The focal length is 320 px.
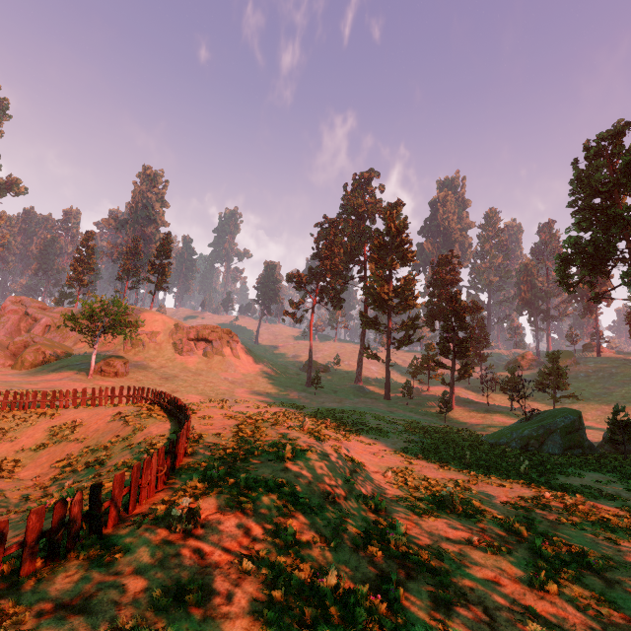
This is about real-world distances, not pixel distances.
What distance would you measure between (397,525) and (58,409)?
2260cm

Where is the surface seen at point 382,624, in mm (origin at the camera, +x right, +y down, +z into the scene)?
(1217, 5652, 5770)

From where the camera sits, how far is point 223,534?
741cm

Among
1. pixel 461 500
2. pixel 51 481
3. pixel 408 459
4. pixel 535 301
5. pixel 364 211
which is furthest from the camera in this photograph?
pixel 535 301

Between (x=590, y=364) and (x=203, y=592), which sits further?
(x=590, y=364)

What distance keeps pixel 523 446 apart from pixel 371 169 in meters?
57.2

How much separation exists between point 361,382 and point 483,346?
26146mm

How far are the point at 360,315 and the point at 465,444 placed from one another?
88.2ft

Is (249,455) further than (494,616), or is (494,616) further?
(249,455)

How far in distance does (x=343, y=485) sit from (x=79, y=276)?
7132 centimetres

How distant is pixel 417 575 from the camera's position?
732 centimetres

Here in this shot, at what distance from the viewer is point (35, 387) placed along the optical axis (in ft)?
101

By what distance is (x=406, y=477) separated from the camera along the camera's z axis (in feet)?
47.0

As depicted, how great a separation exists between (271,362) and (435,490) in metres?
53.8

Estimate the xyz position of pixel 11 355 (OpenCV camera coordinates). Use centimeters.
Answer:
(-4281, 562, 4441)

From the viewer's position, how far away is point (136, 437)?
15.4 meters

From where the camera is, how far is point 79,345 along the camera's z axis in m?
51.6

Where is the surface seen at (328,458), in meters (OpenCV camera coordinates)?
(0.54, 5.81, 12.77)

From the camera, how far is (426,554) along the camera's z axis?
802 cm

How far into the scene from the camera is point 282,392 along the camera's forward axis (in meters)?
45.5

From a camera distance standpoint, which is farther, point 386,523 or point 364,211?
point 364,211

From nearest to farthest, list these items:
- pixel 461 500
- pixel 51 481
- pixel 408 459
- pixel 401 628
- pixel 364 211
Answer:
pixel 401 628 < pixel 461 500 < pixel 51 481 < pixel 408 459 < pixel 364 211

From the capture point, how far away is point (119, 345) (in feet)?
168
